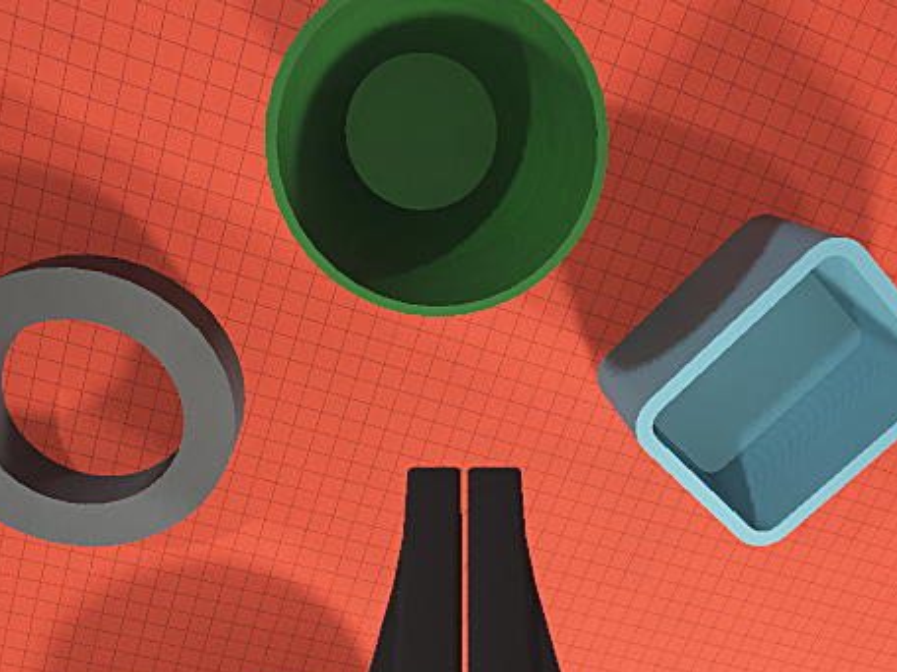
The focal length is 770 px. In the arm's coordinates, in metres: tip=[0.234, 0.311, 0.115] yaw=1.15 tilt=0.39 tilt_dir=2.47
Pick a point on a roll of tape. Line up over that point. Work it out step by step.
Roll of tape: at (32, 478)
Going straight down, the gripper lands at: (411, 252)
Error right in the image ~ -0.152 m
Error up in the image ~ -0.084 m
Image right, in the arm's axes = (cos(yaw), sin(yaw)) = (cos(1.15), sin(1.15)) = (0.408, 0.913)
Image up, in the arm's axes = (-sin(yaw), cos(yaw)) = (-0.913, 0.408)
Move = error right * image right + error up * image up = -0.152 * (0.408, 0.913) + (-0.084) * (-0.913, 0.408) = (0.015, -0.173) m
New position = tip + move = (0.234, 0.311) + (0.015, -0.173) = (0.249, 0.138) m
Distance to move = sqrt(0.015**2 + (-0.173)**2) = 0.174 m
Already lined up (within 0.02 m)? 0.174 >= 0.02, so no
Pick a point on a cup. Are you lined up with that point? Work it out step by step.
Cup: at (435, 148)
Going straight down, the gripper lands at: (411, 252)
Error right in the image ~ 0.010 m
Error up in the image ~ 0.041 m
Image right, in the arm's axes = (cos(yaw), sin(yaw)) = (cos(1.15), sin(1.15)) = (0.408, 0.913)
Image up, in the arm's axes = (-sin(yaw), cos(yaw)) = (-0.913, 0.408)
Move = error right * image right + error up * image up = 0.010 * (0.408, 0.913) + 0.041 * (-0.913, 0.408) = (-0.033, 0.026) m
New position = tip + move = (0.234, 0.311) + (-0.033, 0.026) = (0.201, 0.337) m
Distance to move = sqrt((-0.033)**2 + 0.026**2) = 0.042 m
Lined up (within 0.02 m)? 0.042 >= 0.02, so no
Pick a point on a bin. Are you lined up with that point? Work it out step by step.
Bin: at (777, 378)
Going straight down, the gripper lands at: (411, 252)
Error right in the image ~ 0.161 m
Error up in the image ~ -0.059 m
Image right, in the arm's axes = (cos(yaw), sin(yaw)) = (cos(1.15), sin(1.15)) = (0.408, 0.913)
Image up, in the arm's axes = (-sin(yaw), cos(yaw)) = (-0.913, 0.408)
Move = error right * image right + error up * image up = 0.161 * (0.408, 0.913) + (-0.059) * (-0.913, 0.408) = (0.120, 0.123) m
New position = tip + move = (0.234, 0.311) + (0.120, 0.123) = (0.354, 0.434) m
Distance to move = sqrt(0.120**2 + 0.123**2) = 0.172 m
Lined up (within 0.02 m)? 0.172 >= 0.02, so no
